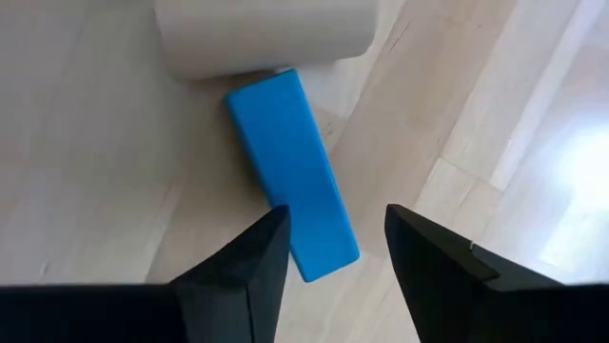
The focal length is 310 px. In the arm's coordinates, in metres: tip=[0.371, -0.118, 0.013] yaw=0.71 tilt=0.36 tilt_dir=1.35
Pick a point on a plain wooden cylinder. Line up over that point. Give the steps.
Plain wooden cylinder: pixel (266, 34)
Where the gripper would land: (332, 224)
Gap right in the image ≈ -0.025 m
Gap up in the image ≈ 0.058 m
Image right, in the arm's axes = (cos(yaw), sin(yaw)) = (cos(0.71), sin(0.71)) = (0.758, 0.652)
Image up, in the arm's axes = (-sin(yaw), cos(yaw)) = (-0.652, 0.758)
Move = gap right · image right + gap up · image up = -0.025 · (0.758, 0.652) + 0.058 · (-0.652, 0.758) = (-0.057, 0.028) m
Goal = tip + move = (0.371, -0.118) + (-0.057, 0.028) = (0.314, -0.090) m
Length of the move = √((-0.057)² + 0.028²) = 0.064 m
Lined up before the move (within 0.02 m)? 0.064 ≥ 0.02, so no
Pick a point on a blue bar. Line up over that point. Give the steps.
Blue bar: pixel (289, 171)
Where the gripper would land: (332, 224)
Gap right in the image ≈ -0.016 m
Gap up in the image ≈ 0.019 m
Image right, in the arm's axes = (cos(yaw), sin(yaw)) = (cos(0.71), sin(0.71)) = (0.758, 0.652)
Image up, in the arm's axes = (-sin(yaw), cos(yaw)) = (-0.652, 0.758)
Move = gap right · image right + gap up · image up = -0.016 · (0.758, 0.652) + 0.019 · (-0.652, 0.758) = (-0.025, 0.004) m
Goal = tip + move = (0.371, -0.118) + (-0.025, 0.004) = (0.346, -0.114) m
Length of the move = √((-0.025)² + 0.004²) = 0.025 m
Lined up before the move (within 0.02 m)? 0.025 ≥ 0.02, so no
